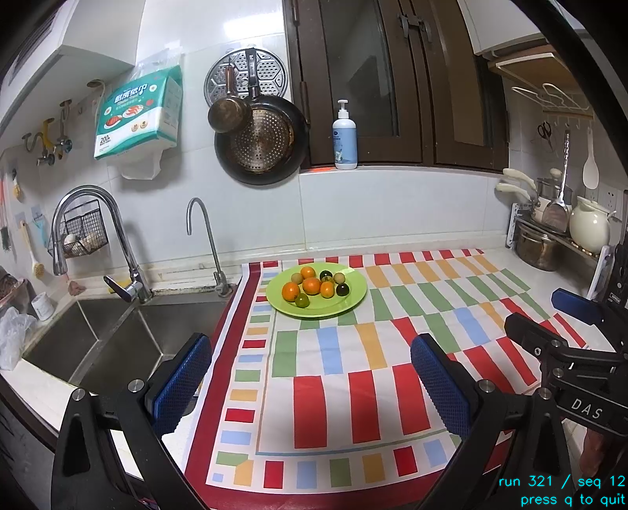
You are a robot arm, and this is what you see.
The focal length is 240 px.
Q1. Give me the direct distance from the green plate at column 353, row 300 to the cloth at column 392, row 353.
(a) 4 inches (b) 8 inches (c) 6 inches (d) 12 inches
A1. (c) 6 inches

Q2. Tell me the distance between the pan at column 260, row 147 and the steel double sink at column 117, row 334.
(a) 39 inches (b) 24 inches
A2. (b) 24 inches

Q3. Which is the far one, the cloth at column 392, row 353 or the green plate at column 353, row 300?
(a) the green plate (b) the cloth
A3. (a) the green plate

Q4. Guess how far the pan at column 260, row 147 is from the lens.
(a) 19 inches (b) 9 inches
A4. (a) 19 inches

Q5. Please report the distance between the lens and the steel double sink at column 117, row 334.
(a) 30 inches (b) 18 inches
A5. (b) 18 inches

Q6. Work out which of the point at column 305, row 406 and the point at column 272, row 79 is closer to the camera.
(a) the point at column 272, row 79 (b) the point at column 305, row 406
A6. (b) the point at column 305, row 406

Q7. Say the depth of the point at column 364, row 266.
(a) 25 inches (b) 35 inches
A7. (a) 25 inches

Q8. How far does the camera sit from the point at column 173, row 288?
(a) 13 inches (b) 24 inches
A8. (b) 24 inches

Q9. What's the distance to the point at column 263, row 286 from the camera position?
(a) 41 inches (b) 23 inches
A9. (b) 23 inches

